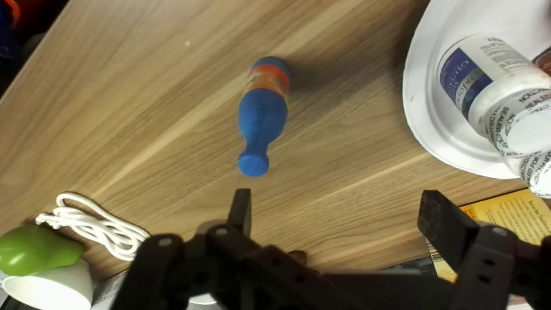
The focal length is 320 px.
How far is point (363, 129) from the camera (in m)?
0.285
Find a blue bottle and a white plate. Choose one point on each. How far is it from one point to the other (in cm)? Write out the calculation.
Blue bottle: pixel (263, 106), depth ≈ 19.6 cm
White plate: pixel (509, 20), depth ≈ 21.3 cm
Difference in the image plane ≈ 17.6 cm
Depth difference = 21.3 - 19.6 = 1.7 cm
Straight-line distance = √(difference in the image plane² + depth difference²) = √(17.6² + 1.7²) = 17.7 cm
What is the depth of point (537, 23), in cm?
21.3
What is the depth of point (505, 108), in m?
0.172
